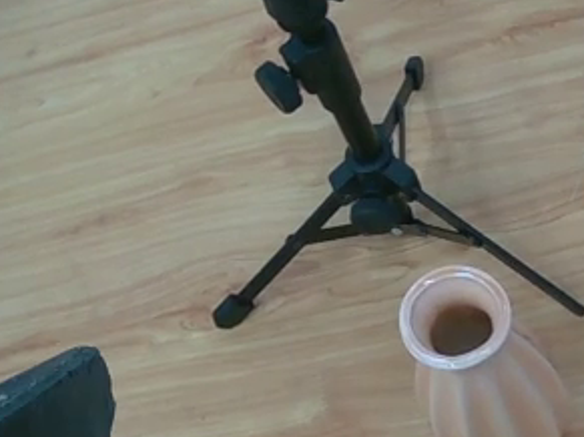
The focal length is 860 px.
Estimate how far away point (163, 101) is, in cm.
56.1
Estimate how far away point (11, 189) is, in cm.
55.8
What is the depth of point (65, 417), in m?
0.13
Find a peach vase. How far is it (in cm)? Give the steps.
Location: (490, 389)
Edge pixels: (422, 402), (537, 345)
Size in pixels = √((537 − 422)² + (402 − 345)²) = 128 px
Physical size ≈ 4.8 cm
Depth = focal length × physical size / size in pixels = 860 × 4.8 / 128 = 32.2 cm
